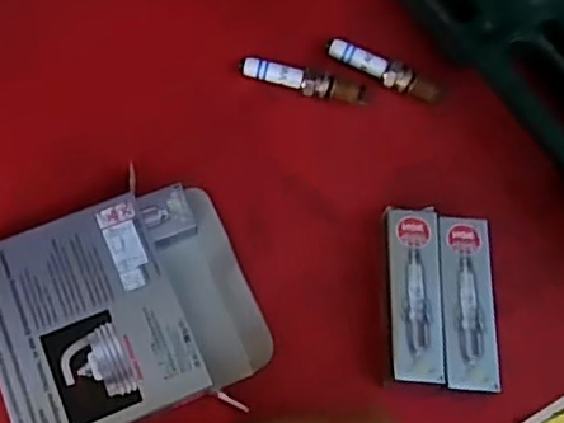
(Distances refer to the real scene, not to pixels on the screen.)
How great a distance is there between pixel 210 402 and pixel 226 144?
0.135 meters

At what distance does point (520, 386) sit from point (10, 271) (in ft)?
0.829

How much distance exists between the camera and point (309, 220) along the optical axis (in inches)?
14.80

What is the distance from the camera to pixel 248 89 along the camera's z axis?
0.398 m

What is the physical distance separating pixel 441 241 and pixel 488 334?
4.9 cm

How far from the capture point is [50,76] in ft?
1.227

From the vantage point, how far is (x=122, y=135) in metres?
0.379

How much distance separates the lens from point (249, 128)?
39.2 centimetres

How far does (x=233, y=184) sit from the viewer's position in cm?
38.2

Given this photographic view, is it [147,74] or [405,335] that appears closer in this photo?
[405,335]

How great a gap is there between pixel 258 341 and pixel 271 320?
0.040 feet

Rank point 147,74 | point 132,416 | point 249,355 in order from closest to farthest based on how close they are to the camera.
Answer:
point 132,416
point 249,355
point 147,74

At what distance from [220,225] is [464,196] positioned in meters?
0.130

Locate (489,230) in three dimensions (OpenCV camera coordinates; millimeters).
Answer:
(104, 9, 375)

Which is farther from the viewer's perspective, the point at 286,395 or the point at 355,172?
the point at 355,172

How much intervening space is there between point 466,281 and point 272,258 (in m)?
0.095

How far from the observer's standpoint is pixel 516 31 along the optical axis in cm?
41.0

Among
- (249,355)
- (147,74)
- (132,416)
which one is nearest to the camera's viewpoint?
(132,416)

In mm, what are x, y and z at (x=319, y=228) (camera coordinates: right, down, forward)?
(19, 8, 374)

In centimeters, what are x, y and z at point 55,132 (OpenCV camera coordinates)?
(-11.9, -4.1, 36.9)

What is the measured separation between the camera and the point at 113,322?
329mm

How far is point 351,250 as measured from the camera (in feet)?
1.203
